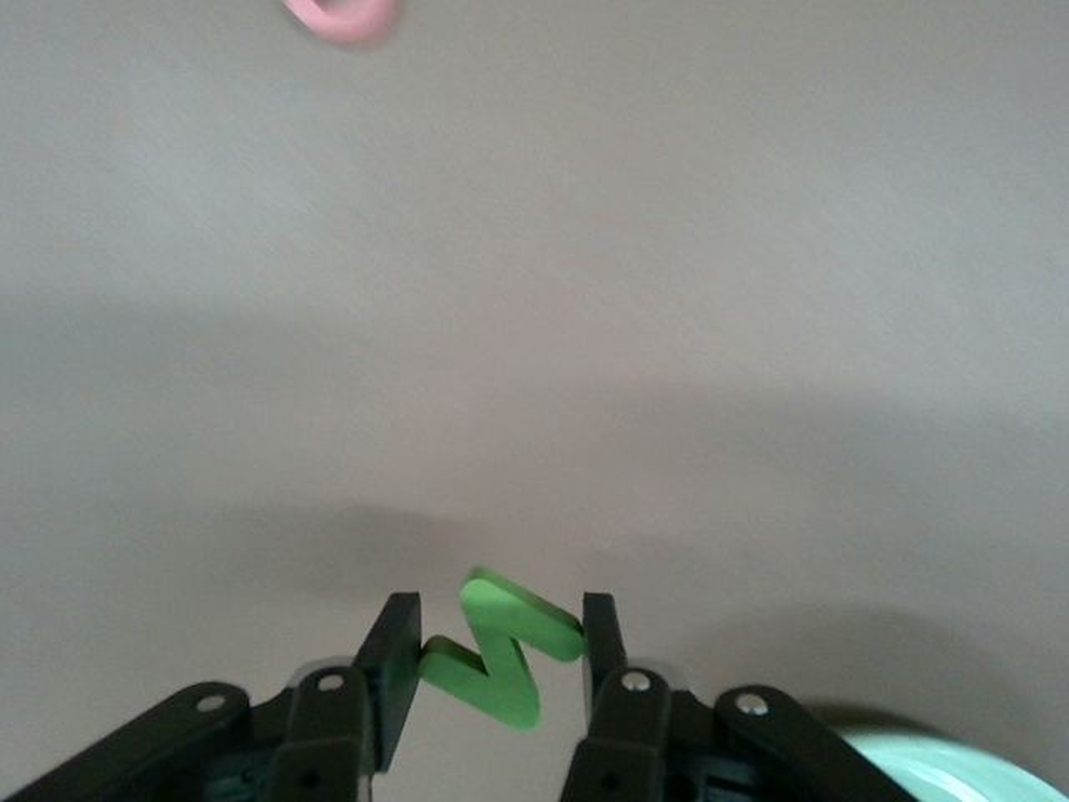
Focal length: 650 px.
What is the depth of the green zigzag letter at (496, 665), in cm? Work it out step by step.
Physical size ~ 2.9 cm
Endpoints: (474, 705), (535, 596)
Size in the image = sqrt((535 - 474)**2 + (705 - 596)**2) = 125 px
Distance from the camera = focal length * physical size / size in the image = 650 * 2.9 / 125 = 15.1 cm
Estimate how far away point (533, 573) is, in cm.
24.0
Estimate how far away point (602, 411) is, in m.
0.23
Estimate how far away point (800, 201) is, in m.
0.22
